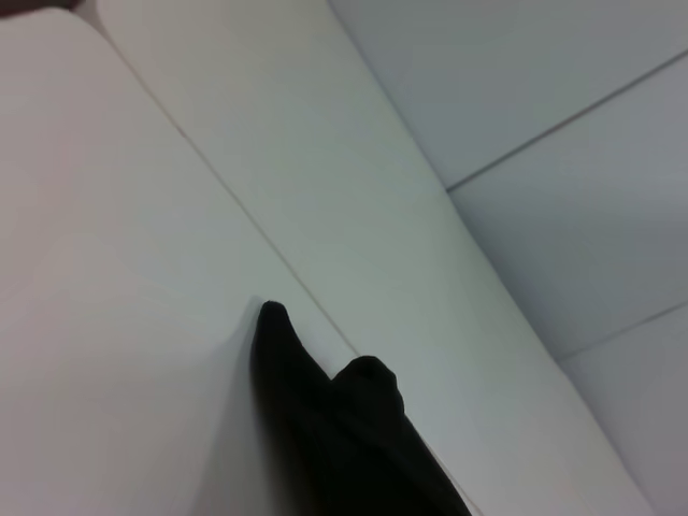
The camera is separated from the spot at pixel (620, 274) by 102.0 cm.
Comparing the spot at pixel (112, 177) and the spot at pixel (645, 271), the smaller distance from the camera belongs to the spot at pixel (112, 177).
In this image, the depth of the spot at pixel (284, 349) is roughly 29.8 cm.
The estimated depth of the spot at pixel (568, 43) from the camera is 87.0 cm.
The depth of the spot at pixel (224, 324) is 30.0 cm.
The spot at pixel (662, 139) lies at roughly 92.0 cm from the camera.
